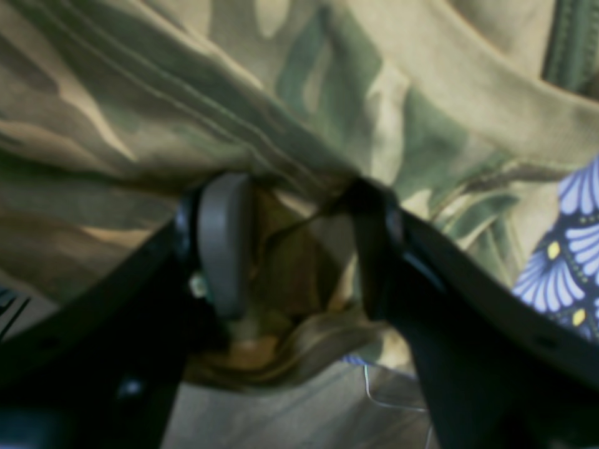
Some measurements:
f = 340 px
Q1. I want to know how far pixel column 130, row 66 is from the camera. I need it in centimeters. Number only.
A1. 8.8

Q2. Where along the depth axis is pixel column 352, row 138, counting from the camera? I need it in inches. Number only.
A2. 3.5

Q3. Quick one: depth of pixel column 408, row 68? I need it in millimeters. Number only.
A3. 87

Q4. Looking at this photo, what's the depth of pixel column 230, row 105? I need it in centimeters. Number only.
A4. 9.1

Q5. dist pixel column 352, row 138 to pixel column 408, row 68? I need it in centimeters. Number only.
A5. 2.2

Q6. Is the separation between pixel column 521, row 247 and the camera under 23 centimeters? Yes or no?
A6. yes

